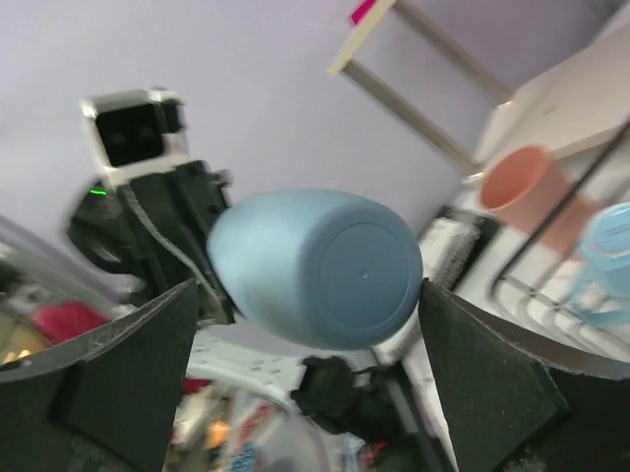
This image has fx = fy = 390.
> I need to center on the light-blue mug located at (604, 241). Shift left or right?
Right.
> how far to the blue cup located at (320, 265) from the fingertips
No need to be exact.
Approx. 28 mm.
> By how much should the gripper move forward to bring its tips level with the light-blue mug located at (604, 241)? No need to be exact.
Approx. 87 mm.
